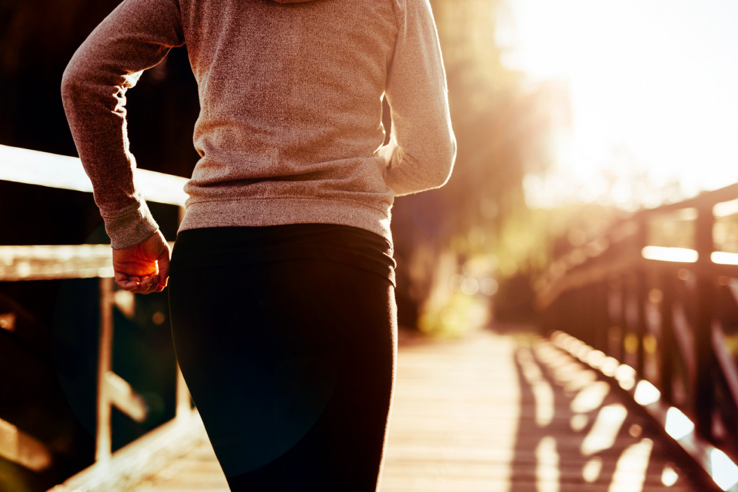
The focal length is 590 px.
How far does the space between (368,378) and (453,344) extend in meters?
6.88

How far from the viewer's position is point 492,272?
21.6 metres

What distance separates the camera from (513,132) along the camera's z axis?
328 inches

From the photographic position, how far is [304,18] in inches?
32.3

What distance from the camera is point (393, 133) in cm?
104

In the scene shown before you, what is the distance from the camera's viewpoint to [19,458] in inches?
92.0

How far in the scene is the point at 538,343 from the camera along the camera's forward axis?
795 cm

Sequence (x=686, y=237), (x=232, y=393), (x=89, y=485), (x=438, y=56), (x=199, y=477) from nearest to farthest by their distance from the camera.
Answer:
1. (x=232, y=393)
2. (x=438, y=56)
3. (x=89, y=485)
4. (x=199, y=477)
5. (x=686, y=237)

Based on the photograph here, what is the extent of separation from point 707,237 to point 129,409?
9.03ft

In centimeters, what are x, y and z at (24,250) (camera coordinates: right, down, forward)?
(-100, 1, 173)

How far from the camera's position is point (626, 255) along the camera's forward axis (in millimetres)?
4086

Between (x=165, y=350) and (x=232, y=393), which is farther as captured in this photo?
(x=165, y=350)

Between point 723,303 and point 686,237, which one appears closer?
point 723,303

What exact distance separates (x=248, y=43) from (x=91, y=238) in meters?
3.21

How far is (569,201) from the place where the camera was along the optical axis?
15086 millimetres

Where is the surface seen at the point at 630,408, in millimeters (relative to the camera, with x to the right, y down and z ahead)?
(1577, 977, 3578)

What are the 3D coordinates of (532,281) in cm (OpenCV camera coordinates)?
(492, 107, 1778)

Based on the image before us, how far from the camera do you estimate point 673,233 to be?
18.7 m

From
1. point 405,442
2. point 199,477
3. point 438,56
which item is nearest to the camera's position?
point 438,56

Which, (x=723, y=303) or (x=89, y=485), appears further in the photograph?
(x=723, y=303)

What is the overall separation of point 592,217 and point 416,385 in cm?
1076

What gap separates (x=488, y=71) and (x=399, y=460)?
655 cm

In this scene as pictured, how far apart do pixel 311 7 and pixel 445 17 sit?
24.6 ft
